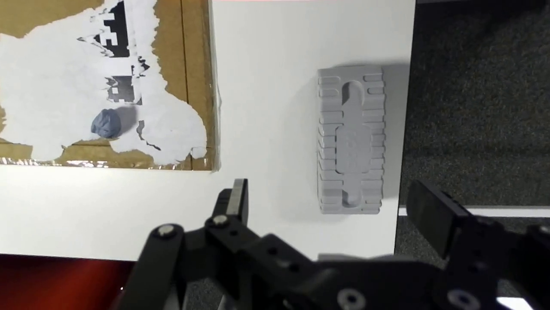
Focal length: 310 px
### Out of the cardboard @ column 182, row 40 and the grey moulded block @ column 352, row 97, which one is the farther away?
The cardboard is the farther one.

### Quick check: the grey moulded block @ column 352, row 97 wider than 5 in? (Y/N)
N.

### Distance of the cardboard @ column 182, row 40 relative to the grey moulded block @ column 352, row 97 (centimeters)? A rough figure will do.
Around 18 cm, point to point.

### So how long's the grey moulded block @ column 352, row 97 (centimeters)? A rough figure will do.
13 cm end to end.

